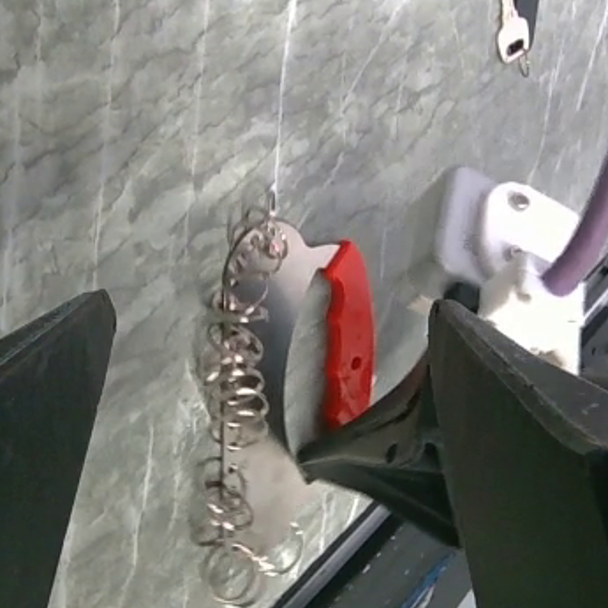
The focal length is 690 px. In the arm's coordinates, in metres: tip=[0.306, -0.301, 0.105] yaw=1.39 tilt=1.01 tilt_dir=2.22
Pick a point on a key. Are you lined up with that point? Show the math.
Key: at (513, 37)
Going straight down, the gripper lands at: (59, 242)
Gap right in the picture ≈ 0.262 m
Gap up in the picture ≈ 0.073 m
Picture right, in the arm's axes = (cos(yaw), sin(yaw)) = (cos(1.39), sin(1.39)) = (0.180, 0.984)
Picture up, in the arm's axes = (-sin(yaw), cos(yaw)) = (-0.984, 0.180)
Move = gap right * picture right + gap up * picture up = 0.262 * (0.180, 0.984) + 0.073 * (-0.984, 0.180) = (-0.025, 0.271) m
Target = tip + move = (0.306, -0.301) + (-0.025, 0.271) = (0.281, -0.030) m
Length of the move = sqrt((-0.025)^2 + 0.271^2) = 0.272 m
Lined up (within 0.02 m)? 0.272 >= 0.02, so no
